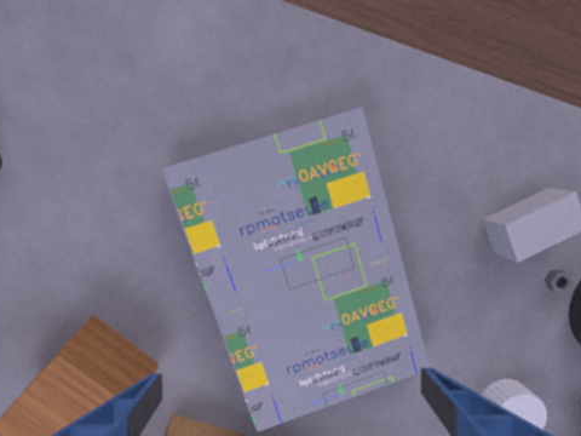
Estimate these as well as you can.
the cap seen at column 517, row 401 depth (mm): 333
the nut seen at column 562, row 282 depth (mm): 342
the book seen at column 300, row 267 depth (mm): 289
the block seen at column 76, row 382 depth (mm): 247
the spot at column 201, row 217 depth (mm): 275
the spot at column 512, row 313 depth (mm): 345
